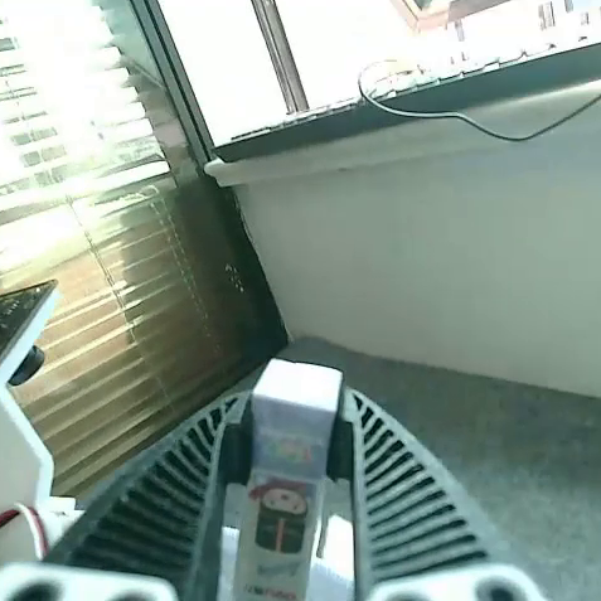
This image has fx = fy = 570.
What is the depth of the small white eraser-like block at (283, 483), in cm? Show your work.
True size ≈ 1.6 cm
Edge pixels: (248, 479), (323, 489)
Apparent size = √((323 - 248)² + (489 - 479)²) = 76 px
Distance = focal length × true size / apparent size = 570 × 1.6 / 76 = 12.0 cm
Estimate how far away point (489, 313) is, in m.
0.56
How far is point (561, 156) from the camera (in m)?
0.44
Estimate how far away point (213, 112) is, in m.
0.73
